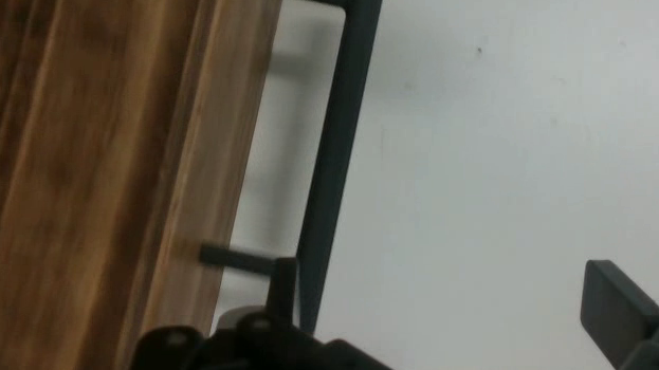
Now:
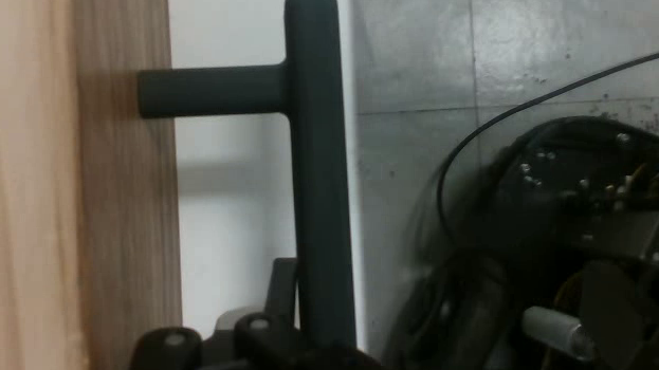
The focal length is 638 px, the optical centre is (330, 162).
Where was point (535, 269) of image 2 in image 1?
out of view
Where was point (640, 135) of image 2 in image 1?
out of view
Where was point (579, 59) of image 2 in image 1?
out of view
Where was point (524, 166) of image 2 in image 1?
out of view
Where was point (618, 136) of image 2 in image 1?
out of view
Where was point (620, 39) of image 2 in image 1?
out of view
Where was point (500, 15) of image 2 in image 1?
out of view
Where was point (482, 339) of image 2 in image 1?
out of view
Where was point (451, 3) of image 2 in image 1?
out of view
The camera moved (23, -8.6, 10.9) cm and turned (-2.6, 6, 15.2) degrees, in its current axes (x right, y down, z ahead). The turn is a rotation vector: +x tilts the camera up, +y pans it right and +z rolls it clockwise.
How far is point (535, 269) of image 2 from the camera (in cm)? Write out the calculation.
Match in image 1: out of view, so can't triangulate
Depth ≈ 76.2 cm
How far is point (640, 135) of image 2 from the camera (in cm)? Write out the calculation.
Match in image 1: out of view, so can't triangulate
Depth ≈ 76.4 cm
